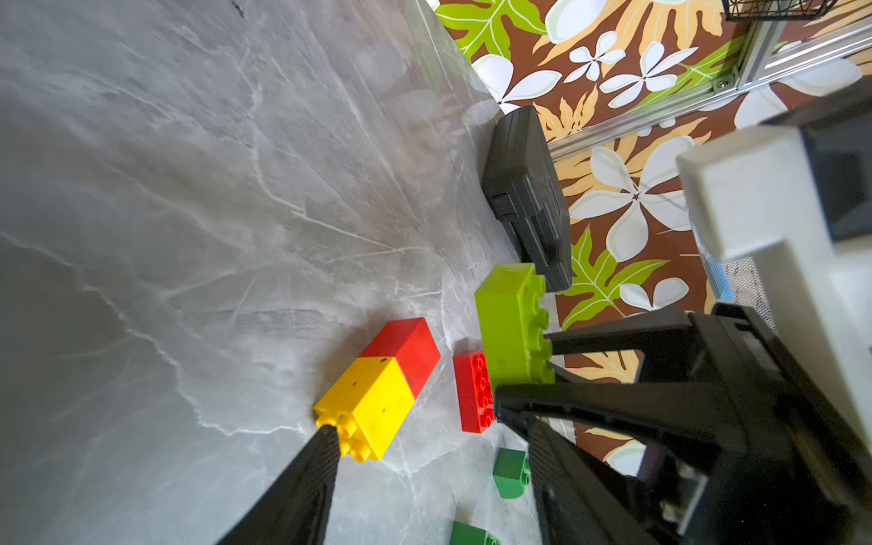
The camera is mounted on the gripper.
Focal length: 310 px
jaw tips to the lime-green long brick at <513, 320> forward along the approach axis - 4 centimeters
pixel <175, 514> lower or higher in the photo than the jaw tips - Lower
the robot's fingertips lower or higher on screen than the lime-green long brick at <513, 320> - Lower
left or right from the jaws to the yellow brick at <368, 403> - Left
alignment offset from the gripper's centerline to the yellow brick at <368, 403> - Left by 3 centimeters, then down by 4 centimeters
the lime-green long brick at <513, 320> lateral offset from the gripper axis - Right by 3 centimeters
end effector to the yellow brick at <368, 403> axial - 5 centimeters
